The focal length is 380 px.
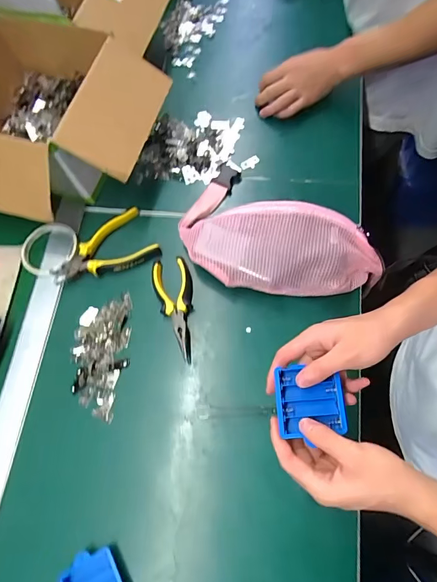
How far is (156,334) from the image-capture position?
1.828 feet

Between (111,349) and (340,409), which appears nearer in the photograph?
(340,409)

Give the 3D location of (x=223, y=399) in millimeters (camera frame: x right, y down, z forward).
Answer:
(8, 146, 504)

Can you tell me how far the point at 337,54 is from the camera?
575 millimetres

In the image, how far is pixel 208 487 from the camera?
46.4cm

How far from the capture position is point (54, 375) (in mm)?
557

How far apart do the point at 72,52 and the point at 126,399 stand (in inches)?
21.94

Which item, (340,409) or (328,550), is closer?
(340,409)

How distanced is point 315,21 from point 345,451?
73.7 centimetres

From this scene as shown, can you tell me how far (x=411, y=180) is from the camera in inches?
44.71

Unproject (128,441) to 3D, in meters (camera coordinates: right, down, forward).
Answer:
(-0.116, 0.200, 0.506)

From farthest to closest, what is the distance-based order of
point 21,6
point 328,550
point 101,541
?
point 21,6
point 101,541
point 328,550

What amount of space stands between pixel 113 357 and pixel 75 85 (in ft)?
1.540

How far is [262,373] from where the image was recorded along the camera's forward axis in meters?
0.514

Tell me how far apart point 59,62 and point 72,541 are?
732 millimetres

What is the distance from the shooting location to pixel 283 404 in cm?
36.9

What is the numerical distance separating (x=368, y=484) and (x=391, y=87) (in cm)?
65.0

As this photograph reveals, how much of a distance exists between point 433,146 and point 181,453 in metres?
0.678

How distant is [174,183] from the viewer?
25.57 inches

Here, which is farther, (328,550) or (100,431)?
(100,431)

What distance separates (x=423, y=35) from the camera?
49.1 centimetres

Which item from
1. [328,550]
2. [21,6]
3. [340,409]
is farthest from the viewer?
[21,6]

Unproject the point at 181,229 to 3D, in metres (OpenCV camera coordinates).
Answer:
(-0.052, -0.090, 0.577)
